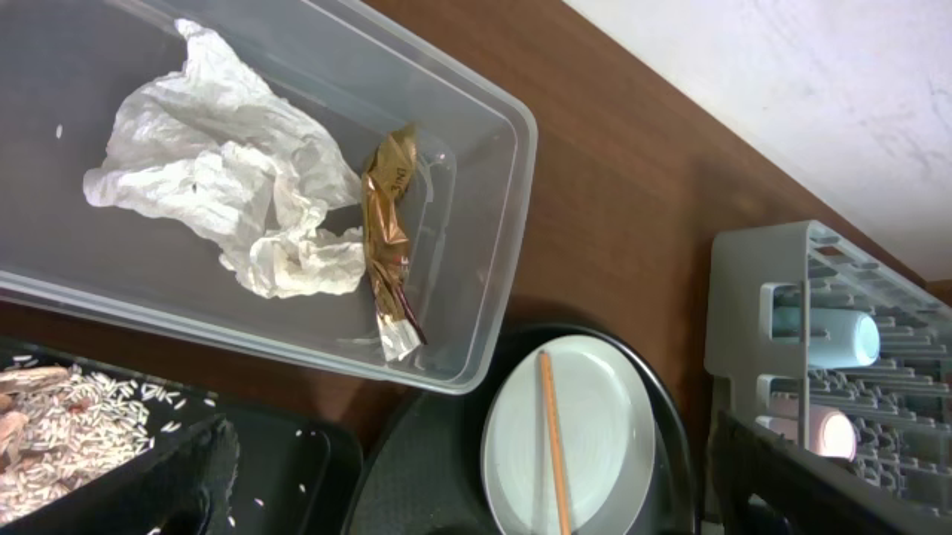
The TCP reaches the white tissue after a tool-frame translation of 14.2 cm to the left, 1.5 cm up and 19.3 cm forward.
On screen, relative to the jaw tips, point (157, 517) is lower.
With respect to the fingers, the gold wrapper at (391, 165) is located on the left.
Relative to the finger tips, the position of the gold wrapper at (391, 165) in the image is higher.
